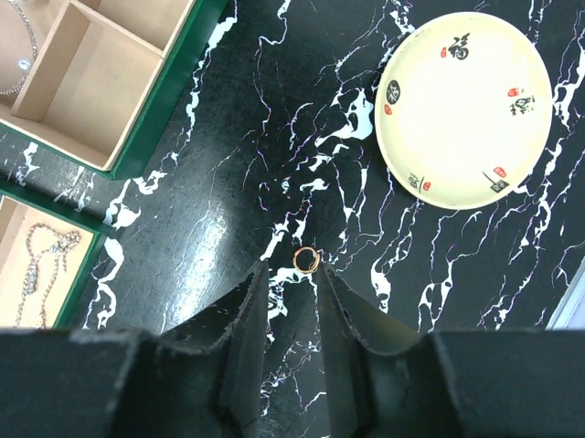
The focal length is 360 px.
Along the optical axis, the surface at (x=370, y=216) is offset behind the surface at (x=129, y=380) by 26.9 cm.
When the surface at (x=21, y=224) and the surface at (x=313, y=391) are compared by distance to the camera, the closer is the surface at (x=21, y=224).
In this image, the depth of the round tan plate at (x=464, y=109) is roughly 29.5 cm.
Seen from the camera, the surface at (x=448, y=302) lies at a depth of 32.5 cm.
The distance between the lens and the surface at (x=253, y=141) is 27.9 cm.
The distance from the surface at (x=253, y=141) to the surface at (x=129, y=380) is 25.9 cm.
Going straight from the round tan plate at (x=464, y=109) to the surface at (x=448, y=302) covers 16.9 cm.
